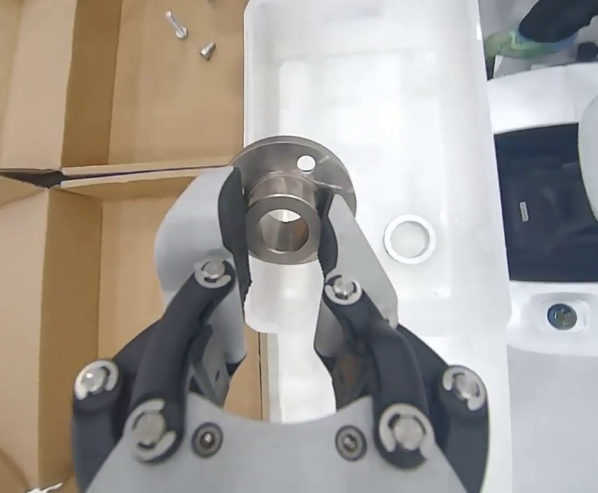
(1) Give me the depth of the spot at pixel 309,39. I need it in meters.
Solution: about 0.345m
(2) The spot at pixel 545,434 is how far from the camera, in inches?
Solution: about 38.0in
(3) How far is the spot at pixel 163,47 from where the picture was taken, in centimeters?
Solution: about 39.1cm
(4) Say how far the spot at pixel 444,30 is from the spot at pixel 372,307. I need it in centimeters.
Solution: about 36.2cm
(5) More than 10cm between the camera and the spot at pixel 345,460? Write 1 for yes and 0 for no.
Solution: 0
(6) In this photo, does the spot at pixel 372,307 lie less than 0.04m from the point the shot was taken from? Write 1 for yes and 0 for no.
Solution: 0
